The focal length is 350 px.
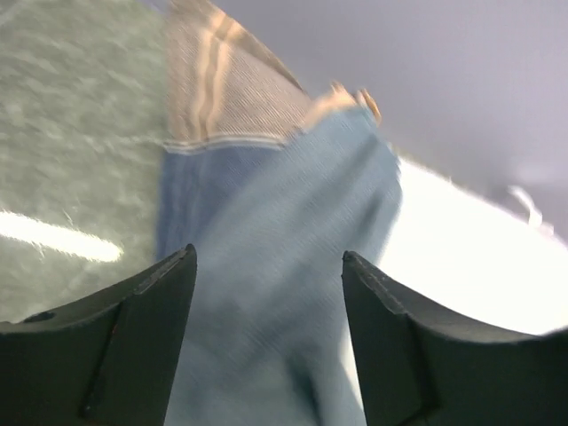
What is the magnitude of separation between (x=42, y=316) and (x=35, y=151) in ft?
1.117

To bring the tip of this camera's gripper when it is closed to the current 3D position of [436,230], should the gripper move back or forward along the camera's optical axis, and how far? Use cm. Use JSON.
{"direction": "forward", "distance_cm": 15.2}

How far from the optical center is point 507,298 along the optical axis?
1.102 feet

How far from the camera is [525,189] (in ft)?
2.019

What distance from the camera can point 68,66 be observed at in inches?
14.53

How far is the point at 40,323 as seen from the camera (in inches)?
2.73

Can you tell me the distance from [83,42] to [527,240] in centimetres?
53.5

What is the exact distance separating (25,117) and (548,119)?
0.610m

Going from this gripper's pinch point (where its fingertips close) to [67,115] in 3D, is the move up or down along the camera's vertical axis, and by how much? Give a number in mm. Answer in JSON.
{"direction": "up", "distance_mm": 123}

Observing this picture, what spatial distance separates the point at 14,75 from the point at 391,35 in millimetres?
396

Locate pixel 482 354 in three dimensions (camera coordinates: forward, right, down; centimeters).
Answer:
(4.6, 2.7, 1.9)

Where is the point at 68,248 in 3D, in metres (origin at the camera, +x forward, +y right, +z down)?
(0.347, -0.215, 0.034)

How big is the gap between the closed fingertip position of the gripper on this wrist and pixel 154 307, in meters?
0.057

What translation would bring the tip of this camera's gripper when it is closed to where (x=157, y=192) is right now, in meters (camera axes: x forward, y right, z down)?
(0.244, -0.136, -0.044)

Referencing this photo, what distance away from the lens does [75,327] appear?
0.218ft

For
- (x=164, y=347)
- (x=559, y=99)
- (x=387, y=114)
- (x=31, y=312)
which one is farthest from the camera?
(x=387, y=114)

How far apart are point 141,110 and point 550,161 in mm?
584

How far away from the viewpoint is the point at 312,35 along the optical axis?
40.8 cm

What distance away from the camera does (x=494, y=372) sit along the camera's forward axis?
4.8 centimetres

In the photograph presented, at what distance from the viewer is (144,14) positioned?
415 millimetres

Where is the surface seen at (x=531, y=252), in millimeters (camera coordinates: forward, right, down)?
(373, 270, 40)

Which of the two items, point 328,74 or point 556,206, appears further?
point 556,206

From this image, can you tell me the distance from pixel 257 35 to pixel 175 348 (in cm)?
40.6

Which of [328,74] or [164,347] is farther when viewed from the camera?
[328,74]

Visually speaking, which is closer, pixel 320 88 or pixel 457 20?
pixel 457 20

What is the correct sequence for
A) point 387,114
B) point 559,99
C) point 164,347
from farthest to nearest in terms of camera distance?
point 387,114 > point 559,99 > point 164,347

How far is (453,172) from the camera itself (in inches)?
24.44
